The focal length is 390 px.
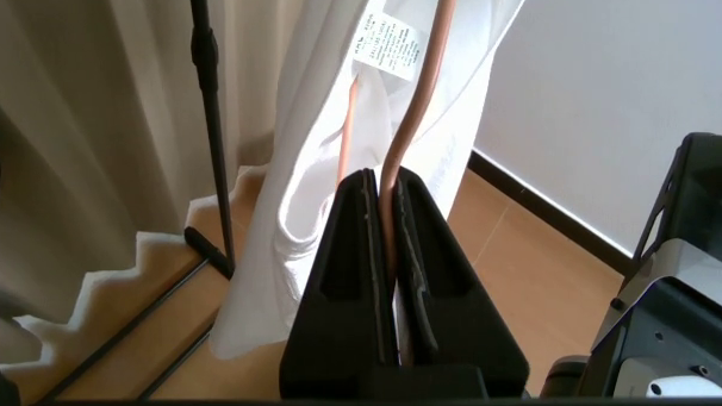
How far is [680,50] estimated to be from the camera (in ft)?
3.364

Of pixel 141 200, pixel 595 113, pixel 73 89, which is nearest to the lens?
pixel 73 89

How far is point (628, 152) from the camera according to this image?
125.5 cm

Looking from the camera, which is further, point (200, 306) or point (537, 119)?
point (537, 119)

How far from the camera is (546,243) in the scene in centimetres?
152.2

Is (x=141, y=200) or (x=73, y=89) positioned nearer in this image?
(x=73, y=89)

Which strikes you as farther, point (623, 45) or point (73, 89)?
point (623, 45)

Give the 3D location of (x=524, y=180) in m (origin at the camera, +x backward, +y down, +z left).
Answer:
(-1.560, -0.090, -0.648)

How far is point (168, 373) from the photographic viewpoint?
3.263 feet

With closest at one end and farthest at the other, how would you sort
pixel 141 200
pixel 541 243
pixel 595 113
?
pixel 141 200, pixel 595 113, pixel 541 243

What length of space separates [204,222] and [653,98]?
140.1 centimetres

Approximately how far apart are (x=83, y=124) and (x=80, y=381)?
2.201ft

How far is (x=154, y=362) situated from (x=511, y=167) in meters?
1.387

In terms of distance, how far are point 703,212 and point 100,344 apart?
1.249 m

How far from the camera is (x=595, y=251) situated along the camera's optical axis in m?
1.526

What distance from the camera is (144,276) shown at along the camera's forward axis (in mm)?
1116

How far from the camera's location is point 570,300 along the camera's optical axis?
1401 mm

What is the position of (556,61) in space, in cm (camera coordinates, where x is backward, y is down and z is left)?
(-122.5, -44.5, -61.2)

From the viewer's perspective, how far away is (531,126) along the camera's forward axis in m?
1.404

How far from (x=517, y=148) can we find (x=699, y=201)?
44.06 inches

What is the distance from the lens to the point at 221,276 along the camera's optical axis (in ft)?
3.817

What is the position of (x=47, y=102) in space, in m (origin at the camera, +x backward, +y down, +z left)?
(-0.598, -0.159, 0.500)

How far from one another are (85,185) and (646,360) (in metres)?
0.918
